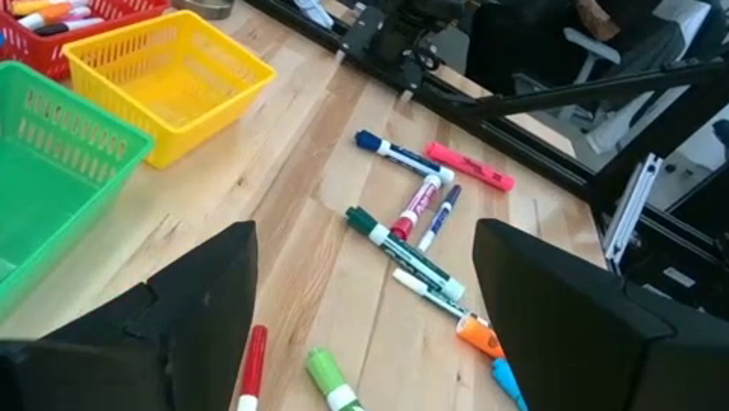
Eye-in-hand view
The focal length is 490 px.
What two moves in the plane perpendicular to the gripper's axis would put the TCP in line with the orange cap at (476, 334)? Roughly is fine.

11 cm right / 21 cm down

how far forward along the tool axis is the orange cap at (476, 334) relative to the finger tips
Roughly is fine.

23 cm

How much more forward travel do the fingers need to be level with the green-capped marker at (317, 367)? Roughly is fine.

15 cm

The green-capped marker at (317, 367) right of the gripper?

No

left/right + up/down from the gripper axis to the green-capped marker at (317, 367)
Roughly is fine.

2 cm left / 18 cm down

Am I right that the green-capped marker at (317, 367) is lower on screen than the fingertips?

Yes

